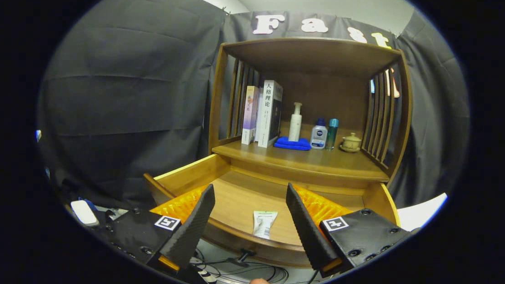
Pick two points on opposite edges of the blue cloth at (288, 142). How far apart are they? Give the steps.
Real span ≈ 12.8 cm
Endpoints: (275, 142), (309, 144)
Span in the image = sqrt((309 - 275)^2 + (144 - 142)^2) = 34 px
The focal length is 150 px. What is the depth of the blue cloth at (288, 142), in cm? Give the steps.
Distance = focal length * real span / span in the image = 150 * 12.8 / 34 = 56.5 cm
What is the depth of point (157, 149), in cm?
76.7
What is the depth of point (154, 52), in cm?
65.1
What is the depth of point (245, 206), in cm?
33.7
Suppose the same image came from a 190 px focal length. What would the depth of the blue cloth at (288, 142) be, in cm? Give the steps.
Distance = focal length * real span / span in the image = 190 * 12.8 / 34 = 71.5 cm
